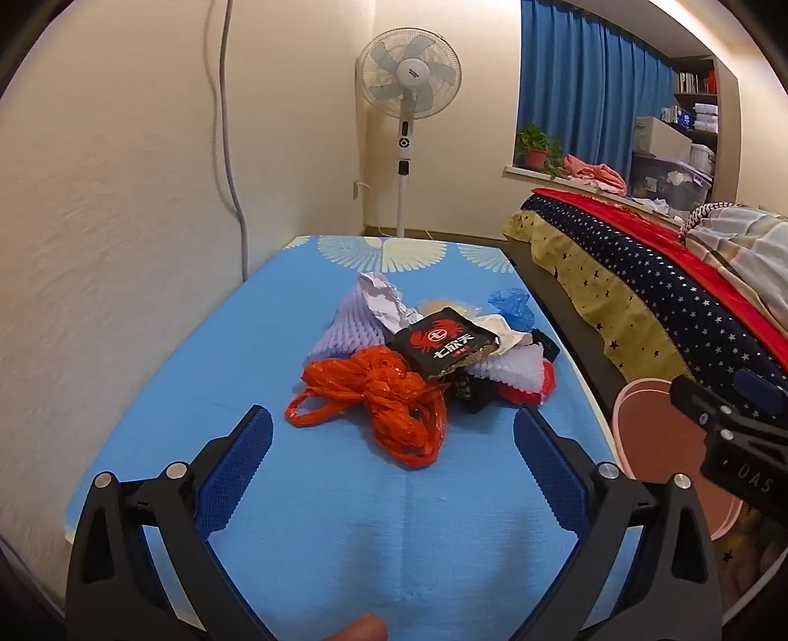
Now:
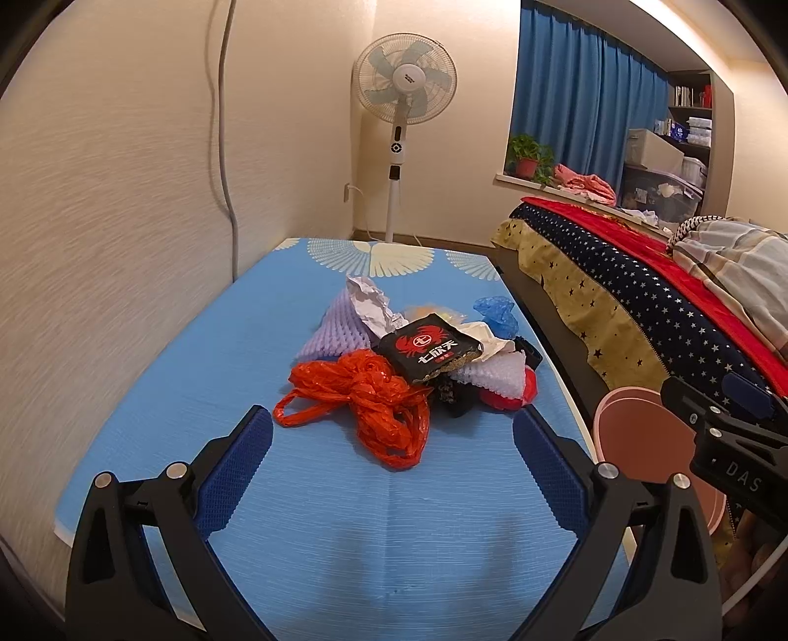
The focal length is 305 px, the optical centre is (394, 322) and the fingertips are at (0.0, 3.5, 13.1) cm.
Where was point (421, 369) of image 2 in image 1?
[437, 364]
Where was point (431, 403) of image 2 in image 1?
[447, 399]
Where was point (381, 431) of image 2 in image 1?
[397, 429]
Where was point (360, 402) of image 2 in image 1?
[374, 400]
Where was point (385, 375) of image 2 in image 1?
[400, 371]
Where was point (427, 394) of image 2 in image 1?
[443, 390]
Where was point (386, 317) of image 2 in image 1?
[400, 312]
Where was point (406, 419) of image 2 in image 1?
[422, 416]
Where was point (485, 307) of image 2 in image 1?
[500, 300]
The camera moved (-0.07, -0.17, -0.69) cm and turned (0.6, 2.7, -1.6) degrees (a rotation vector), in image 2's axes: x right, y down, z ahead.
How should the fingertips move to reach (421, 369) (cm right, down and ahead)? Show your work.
Same point in image 1: (437, 364)
Lens distortion: small
Corrected for the turn = (437, 364) rotated by (-0.6, -2.7, 1.6) degrees = (421, 368)
Disparity in y = 368 − 369 = -1 px, too small to triangulate
Depth by eye ≈ 24.2 cm
Right of the camera = (x − centre x) × depth ÷ focal length = (421 − 394) × 24.2 ÷ 305 = 2.1 cm
Down from the camera = (y − centre y) × depth ÷ focal length = (369 − 322) × 24.2 ÷ 305 = 3.7 cm
Offset = (right, down, depth) − fingertips = (2.1, 3.7, 24.2) − (0.0, 3.5, 13.1) = (2.1, 0.2, 11.1) cm
Would the fingertips close on that exact spot? no
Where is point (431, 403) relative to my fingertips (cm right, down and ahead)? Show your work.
Same point in image 1: (447, 399)
Lens distortion: small
Corrected for the turn = (447, 399) rotated by (-0.6, -2.7, 1.6) degrees = (430, 403)
Disparity in x = 430 − 431 = -1 px, too small to triangulate
Depth by eye ≈ 26.8 cm
Right of the camera ≈ 3.3 cm
Down from the camera ≈ 7.3 cm
Offset = (right, down, depth) − fingertips = (3.3, 7.3, 26.8) − (0.0, 3.5, 13.1) = (3.3, 3.8, 13.7) cm
Would the fingertips close on that exact spot? no
